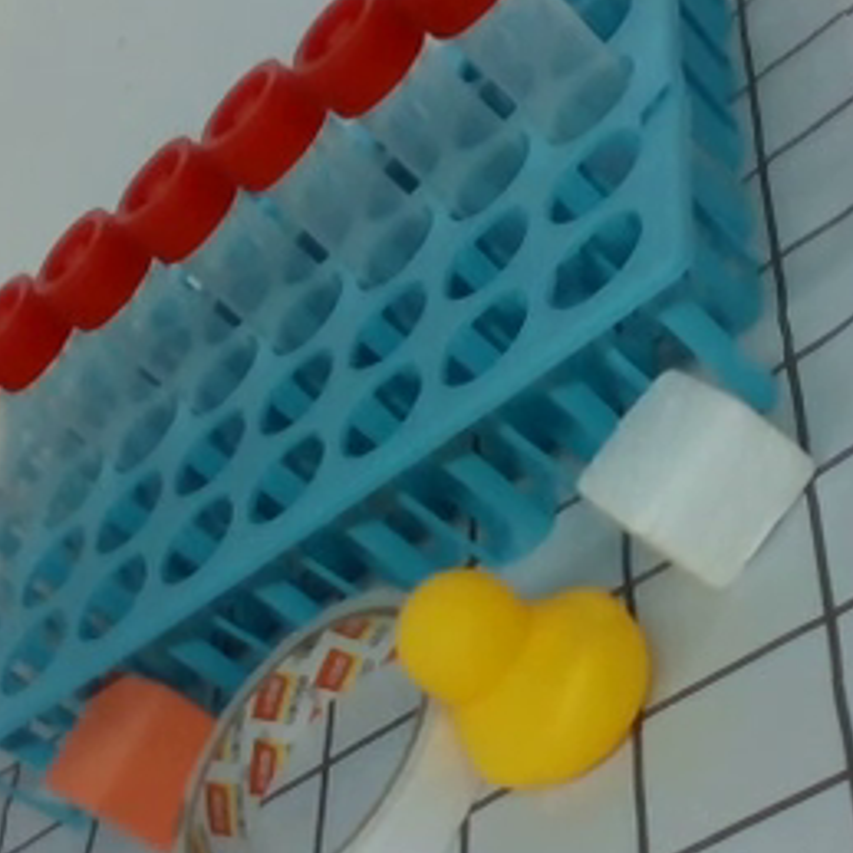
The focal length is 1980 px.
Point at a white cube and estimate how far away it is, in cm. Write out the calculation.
Location: (693, 472)
Endpoints: (622, 419), (770, 530)
Size in pixels = √((770 − 622)² + (530 − 419)²) = 185 px
Physical size ≈ 3.7 cm
Depth = focal length × physical size ÷ size in pixels = 1980 × 3.7 ÷ 185 = 39.6 cm
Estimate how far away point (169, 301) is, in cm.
48.6
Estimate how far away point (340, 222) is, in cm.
46.3
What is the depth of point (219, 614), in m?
0.46
